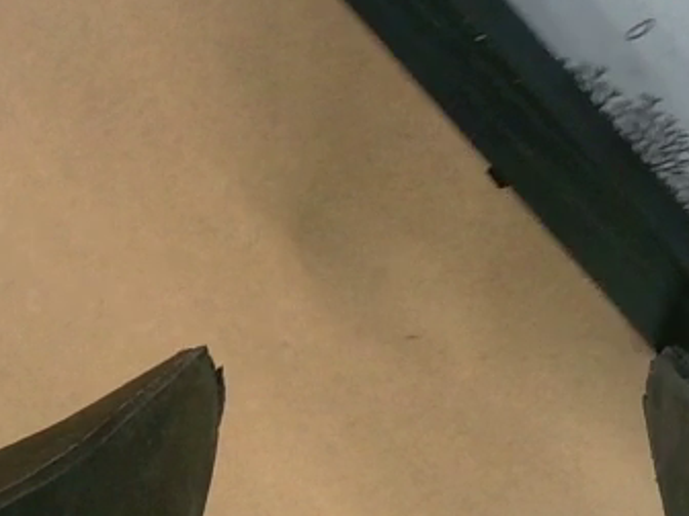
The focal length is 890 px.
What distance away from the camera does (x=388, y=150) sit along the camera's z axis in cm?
16.6

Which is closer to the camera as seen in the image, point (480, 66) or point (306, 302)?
point (480, 66)

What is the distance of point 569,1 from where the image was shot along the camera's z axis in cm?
13.8

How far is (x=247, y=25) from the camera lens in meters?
0.169

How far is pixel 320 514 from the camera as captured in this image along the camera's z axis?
0.235 metres

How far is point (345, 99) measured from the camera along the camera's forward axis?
6.51 inches

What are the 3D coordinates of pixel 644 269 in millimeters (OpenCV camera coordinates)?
(52, 2, 150)

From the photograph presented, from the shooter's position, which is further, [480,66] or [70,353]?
[70,353]

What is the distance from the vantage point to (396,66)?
0.514ft

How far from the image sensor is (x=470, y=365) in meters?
0.182

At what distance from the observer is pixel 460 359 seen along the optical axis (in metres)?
0.183

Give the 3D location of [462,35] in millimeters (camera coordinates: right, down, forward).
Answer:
(20, -37, 144)

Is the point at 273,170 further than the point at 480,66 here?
Yes

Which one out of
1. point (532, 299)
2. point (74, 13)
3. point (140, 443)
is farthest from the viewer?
point (74, 13)

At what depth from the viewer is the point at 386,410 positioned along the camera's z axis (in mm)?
201

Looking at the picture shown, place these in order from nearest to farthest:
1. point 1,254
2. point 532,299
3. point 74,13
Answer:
1. point 532,299
2. point 74,13
3. point 1,254

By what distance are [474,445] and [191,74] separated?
0.099 meters

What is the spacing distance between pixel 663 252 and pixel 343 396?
0.087 m

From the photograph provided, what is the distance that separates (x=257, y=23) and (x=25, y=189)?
0.088m

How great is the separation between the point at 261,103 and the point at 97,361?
0.346ft

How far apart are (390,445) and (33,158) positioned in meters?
0.108

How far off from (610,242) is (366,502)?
0.105 metres

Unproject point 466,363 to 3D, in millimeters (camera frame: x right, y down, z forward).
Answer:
(26, 22, 183)
